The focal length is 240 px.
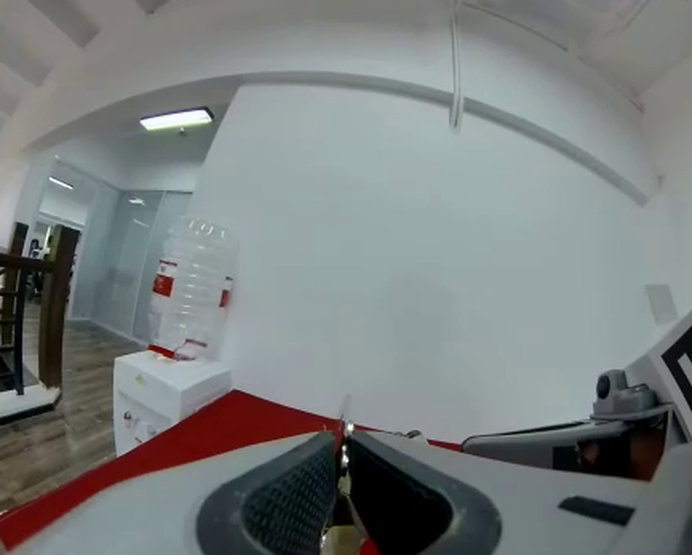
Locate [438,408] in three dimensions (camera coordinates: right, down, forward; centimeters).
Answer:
(33.2, 45.3, 74.0)

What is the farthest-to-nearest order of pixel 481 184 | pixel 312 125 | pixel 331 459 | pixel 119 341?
pixel 119 341, pixel 312 125, pixel 481 184, pixel 331 459

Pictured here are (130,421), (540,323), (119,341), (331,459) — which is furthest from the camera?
(119,341)

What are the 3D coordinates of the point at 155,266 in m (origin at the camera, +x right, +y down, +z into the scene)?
(-2.858, -0.255, 3.100)

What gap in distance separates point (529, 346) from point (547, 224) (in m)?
0.51

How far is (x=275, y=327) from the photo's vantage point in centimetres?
82.5

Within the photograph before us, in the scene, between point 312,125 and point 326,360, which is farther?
point 312,125

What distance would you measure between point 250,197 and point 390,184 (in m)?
0.55

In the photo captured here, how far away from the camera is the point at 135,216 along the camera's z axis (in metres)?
3.31

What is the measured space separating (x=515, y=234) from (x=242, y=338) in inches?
43.91

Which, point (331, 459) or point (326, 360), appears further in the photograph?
point (326, 360)

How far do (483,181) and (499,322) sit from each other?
1.823 feet

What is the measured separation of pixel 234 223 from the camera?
90.9 cm

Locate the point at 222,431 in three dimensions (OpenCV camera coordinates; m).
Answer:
(-0.334, 0.405, 0.522)

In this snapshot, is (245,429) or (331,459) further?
(245,429)

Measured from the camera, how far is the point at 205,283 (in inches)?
26.77

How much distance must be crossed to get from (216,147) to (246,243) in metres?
0.53

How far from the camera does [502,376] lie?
74.6 cm

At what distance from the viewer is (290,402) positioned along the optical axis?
776 millimetres

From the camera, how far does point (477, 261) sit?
0.83 meters

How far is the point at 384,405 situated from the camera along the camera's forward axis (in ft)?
2.48

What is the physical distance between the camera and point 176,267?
0.62 meters

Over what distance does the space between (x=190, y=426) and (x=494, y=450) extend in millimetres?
695
